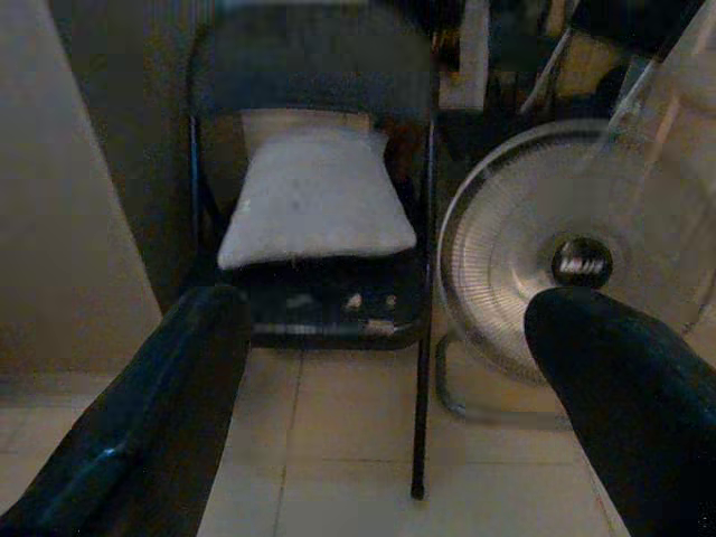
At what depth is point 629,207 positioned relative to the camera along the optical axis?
0.698 meters

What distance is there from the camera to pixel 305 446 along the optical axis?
85.2 cm

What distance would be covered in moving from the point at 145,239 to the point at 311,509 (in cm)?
52.2

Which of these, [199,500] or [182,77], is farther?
[182,77]

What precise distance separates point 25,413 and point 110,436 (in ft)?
3.626

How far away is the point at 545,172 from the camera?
71.7cm

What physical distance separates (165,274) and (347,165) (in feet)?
1.123

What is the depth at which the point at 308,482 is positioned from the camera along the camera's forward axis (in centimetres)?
80.3

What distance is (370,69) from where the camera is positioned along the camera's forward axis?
2.342 ft

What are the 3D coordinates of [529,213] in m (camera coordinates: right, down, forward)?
(0.272, -0.081, 0.722)

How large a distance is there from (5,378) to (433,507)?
2.954 ft

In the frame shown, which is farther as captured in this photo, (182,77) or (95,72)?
(182,77)

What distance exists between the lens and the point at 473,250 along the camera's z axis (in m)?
0.757

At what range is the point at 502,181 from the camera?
0.739 m

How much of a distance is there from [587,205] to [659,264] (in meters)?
0.148

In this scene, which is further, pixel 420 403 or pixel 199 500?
pixel 420 403

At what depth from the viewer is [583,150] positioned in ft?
2.322

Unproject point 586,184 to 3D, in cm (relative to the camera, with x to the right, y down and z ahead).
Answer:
(35.4, -12.4, 70.2)

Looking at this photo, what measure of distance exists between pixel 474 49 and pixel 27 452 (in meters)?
1.295

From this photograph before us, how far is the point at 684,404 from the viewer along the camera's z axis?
6.1cm

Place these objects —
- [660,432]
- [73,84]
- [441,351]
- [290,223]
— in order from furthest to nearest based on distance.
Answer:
[441,351], [290,223], [73,84], [660,432]

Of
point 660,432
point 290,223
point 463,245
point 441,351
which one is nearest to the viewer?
point 660,432

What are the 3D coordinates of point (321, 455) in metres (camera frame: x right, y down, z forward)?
(-0.070, 0.356, 0.838)
